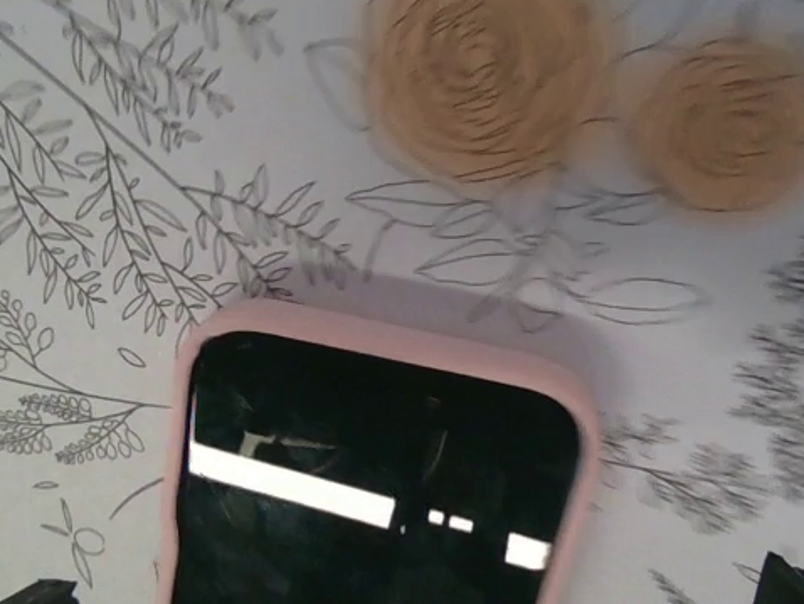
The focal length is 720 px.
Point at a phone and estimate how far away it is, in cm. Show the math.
Position in the image: (380, 482)
Edge pixels: (167, 524), (568, 570)
Size in pixels = √((568 − 167)² + (570 − 524)²) = 404 px
Real size ≈ 7.5 cm
Depth = focal length × real size ÷ size in pixels = 720 × 7.5 ÷ 404 = 13.4 cm
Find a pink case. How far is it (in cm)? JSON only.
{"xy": [286, 320], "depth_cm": 12.4}
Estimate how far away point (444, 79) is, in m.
0.12
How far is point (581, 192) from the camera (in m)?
0.12
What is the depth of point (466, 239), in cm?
12.5
